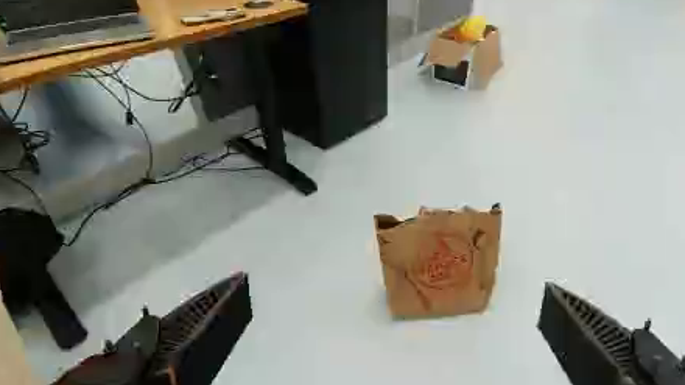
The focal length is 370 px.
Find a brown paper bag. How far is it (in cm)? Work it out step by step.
Pixel: (438, 267)
Endpoints: (381, 266), (496, 257)
Size in the image = sqrt((496 - 381)**2 + (266 - 257)**2) = 115 px
Actual size ~ 33.5 cm
Distance = focal length * actual size / size in the image = 370 * 33.5 / 115 = 107.8 cm
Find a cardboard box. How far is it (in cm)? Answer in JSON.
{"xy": [489, 58], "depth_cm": 239.9}
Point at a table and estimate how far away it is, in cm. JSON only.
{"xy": [238, 19], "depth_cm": 99.4}
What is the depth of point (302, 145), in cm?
183.8
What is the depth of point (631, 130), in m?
1.991
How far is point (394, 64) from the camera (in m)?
2.654
